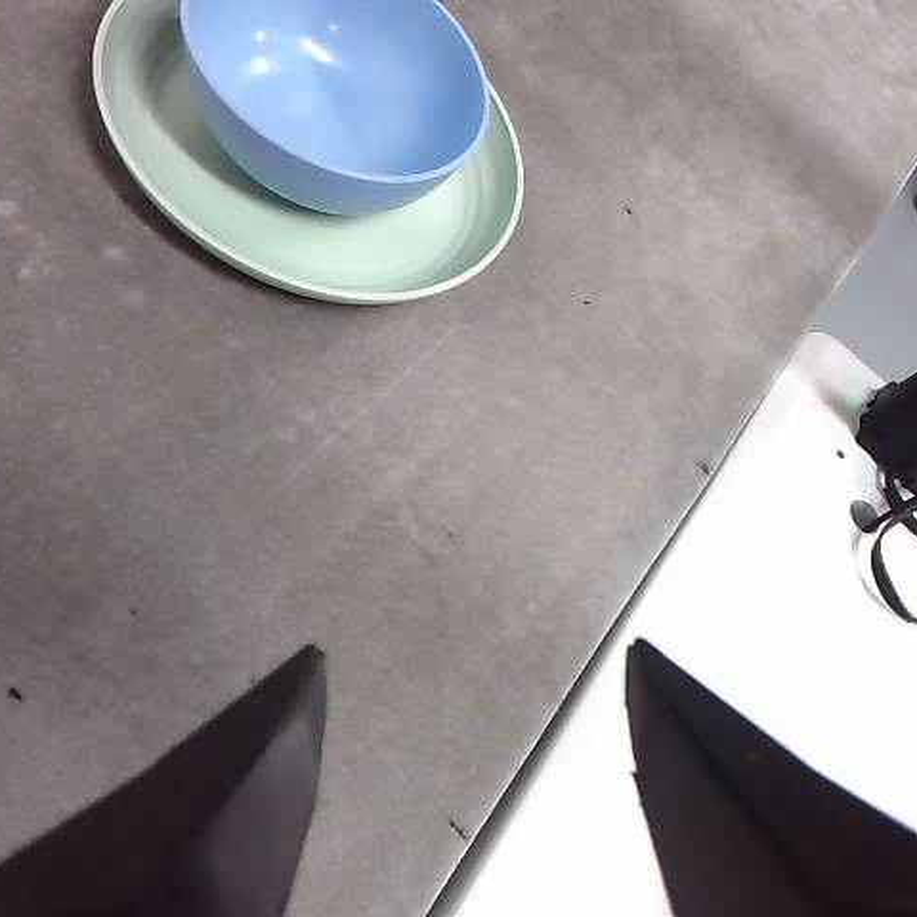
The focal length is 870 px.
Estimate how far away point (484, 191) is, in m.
0.447
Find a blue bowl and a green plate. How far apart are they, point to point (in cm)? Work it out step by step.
Blue bowl: at (346, 104), depth ≈ 43.7 cm
Green plate: at (419, 249), depth ≈ 42.5 cm
Gap in the image plane ≈ 8.4 cm
Depth gap = 43.7 − 42.5 = 1.2 cm
Total distance = √(gap in the image plane² + depth gap²) = √(8.4² + 1.2²) = 8.5 cm
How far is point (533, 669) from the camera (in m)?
0.360
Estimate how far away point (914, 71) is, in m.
0.737
